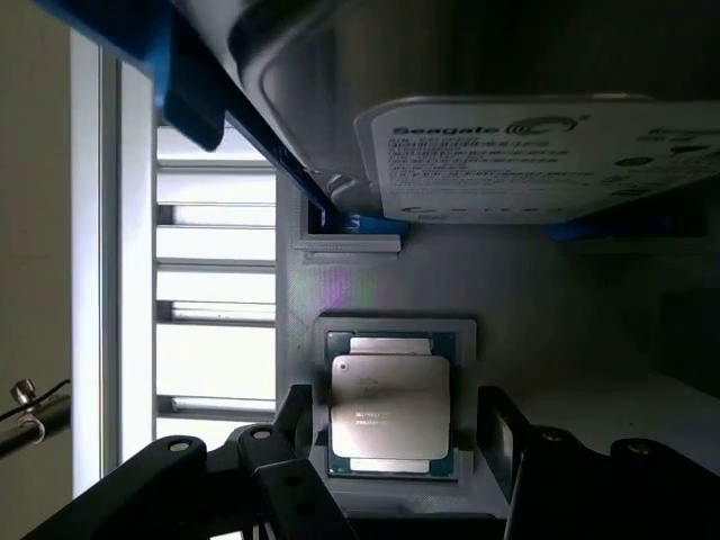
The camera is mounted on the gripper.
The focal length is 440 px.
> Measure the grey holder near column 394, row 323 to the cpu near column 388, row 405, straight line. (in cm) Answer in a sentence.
From the grey holder near column 394, row 323 to the cpu near column 388, row 405 it is 3 centimetres.
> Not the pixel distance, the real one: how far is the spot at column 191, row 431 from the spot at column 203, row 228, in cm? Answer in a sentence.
As the crow flies, the spot at column 191, row 431 to the spot at column 203, row 228 is 8 centimetres.
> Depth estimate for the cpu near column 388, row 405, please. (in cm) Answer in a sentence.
The cpu near column 388, row 405 is at a depth of 16 centimetres.
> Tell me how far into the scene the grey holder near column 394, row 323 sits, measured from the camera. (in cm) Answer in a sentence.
In this image, the depth of the grey holder near column 394, row 323 is roughly 16 centimetres.
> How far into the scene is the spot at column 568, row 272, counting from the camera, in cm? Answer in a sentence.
Measured from the camera, the spot at column 568, row 272 is 16 centimetres away.
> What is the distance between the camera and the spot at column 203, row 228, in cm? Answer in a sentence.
From where the picture was taken, the spot at column 203, row 228 is about 18 centimetres away.
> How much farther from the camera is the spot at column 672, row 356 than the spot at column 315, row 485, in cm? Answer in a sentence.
The additional distance from the camera to the spot at column 672, row 356, beyond the spot at column 315, row 485, is 8 centimetres.
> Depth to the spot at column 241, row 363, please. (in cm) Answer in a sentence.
The distance between the camera and the spot at column 241, row 363 comes out to 18 centimetres.
